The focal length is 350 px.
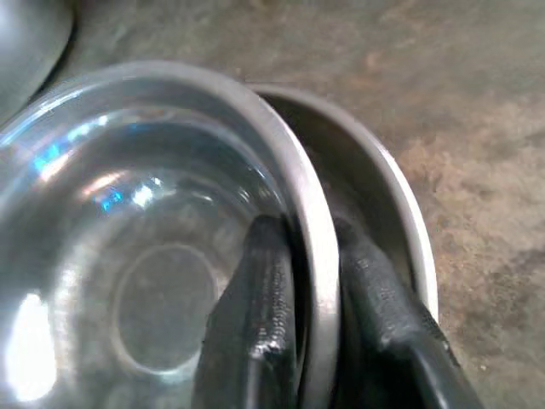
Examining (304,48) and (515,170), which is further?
(304,48)

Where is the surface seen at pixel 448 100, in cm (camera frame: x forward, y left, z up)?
(14.1, -7.1, 4.1)

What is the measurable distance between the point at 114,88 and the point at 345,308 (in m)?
0.106

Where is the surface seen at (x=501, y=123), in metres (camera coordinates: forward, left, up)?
(0.129, -0.085, 0.029)

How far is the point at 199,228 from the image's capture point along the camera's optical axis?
136mm

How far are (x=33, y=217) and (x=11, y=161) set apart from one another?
0.89 inches

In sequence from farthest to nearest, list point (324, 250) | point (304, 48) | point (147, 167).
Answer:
point (304, 48)
point (147, 167)
point (324, 250)

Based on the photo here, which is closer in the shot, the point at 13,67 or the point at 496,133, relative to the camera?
the point at 496,133

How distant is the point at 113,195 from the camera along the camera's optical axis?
14.4cm

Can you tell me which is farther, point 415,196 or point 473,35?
point 473,35

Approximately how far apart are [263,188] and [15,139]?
9.5 cm

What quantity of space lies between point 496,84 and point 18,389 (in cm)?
21.0

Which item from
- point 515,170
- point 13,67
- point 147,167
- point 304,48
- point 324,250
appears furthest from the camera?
point 13,67

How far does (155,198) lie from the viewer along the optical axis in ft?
0.470

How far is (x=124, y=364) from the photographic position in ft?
0.421

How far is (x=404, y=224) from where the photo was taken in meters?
0.122

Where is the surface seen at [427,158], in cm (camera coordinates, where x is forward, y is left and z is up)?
(13.2, -5.9, 1.6)

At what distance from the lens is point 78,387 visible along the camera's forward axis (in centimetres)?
12.6

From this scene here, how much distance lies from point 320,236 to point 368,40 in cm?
13.7

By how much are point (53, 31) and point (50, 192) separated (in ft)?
0.859

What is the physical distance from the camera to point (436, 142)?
13.4 cm

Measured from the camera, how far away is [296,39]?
0.195 metres

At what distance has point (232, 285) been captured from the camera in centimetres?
6.6
